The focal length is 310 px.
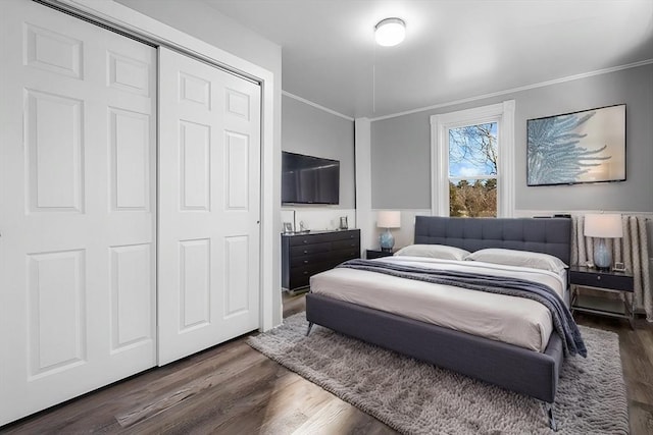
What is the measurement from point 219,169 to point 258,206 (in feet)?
1.58

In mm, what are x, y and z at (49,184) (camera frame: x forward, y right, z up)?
(1727, -1520, 179)

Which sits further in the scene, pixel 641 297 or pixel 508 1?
pixel 641 297

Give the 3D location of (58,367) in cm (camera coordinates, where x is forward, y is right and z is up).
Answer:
(176, -150, -84)

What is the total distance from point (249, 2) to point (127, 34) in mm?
894

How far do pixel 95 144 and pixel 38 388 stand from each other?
138cm

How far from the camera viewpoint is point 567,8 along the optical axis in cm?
239

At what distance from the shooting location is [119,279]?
2.00 metres

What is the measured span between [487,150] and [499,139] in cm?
21

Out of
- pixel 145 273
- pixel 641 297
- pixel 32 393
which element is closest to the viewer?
pixel 32 393

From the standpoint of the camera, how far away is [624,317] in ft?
10.1

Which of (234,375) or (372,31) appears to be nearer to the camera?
(234,375)

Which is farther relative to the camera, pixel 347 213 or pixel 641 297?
pixel 347 213

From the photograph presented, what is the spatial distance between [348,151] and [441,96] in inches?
65.5

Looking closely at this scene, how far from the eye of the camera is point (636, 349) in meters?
2.46

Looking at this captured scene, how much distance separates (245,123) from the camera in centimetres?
271

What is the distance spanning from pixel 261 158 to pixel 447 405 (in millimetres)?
2287

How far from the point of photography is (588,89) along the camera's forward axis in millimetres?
3512

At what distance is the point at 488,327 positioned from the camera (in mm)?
1819

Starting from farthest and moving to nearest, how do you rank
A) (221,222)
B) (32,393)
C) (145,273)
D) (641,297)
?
(641,297)
(221,222)
(145,273)
(32,393)

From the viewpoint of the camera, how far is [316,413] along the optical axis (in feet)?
5.68

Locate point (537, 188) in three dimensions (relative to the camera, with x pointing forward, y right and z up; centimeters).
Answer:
(385, 258, 35)

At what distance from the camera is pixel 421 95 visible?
425 centimetres
